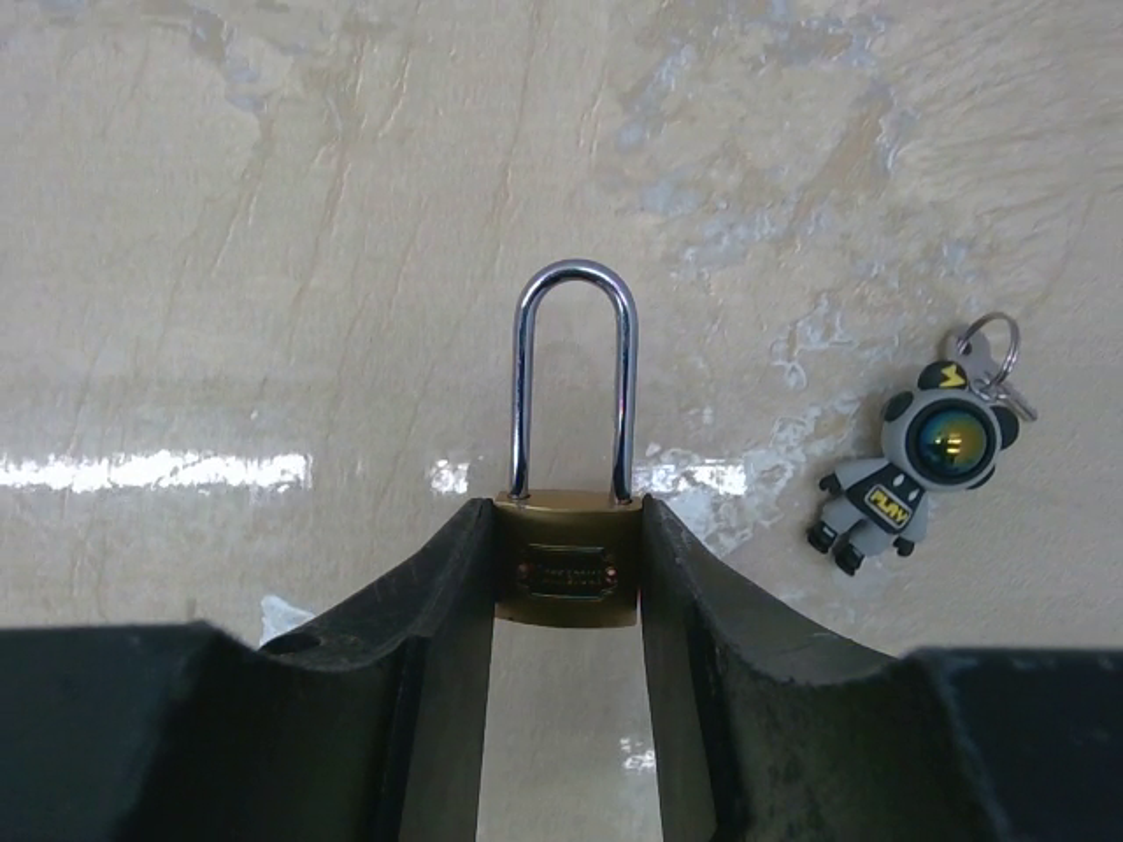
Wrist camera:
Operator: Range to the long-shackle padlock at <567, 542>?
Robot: Approx. 13.8 cm
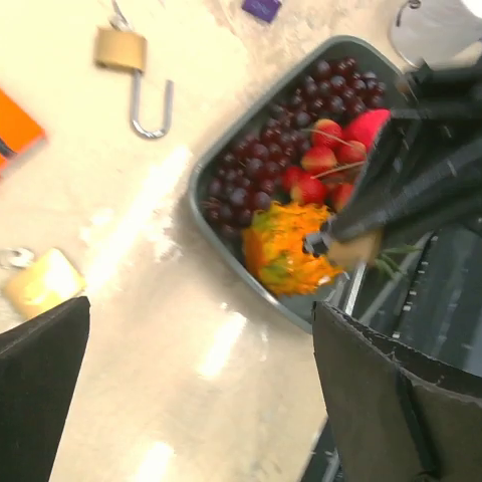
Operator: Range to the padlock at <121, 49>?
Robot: Approx. 45.6 cm
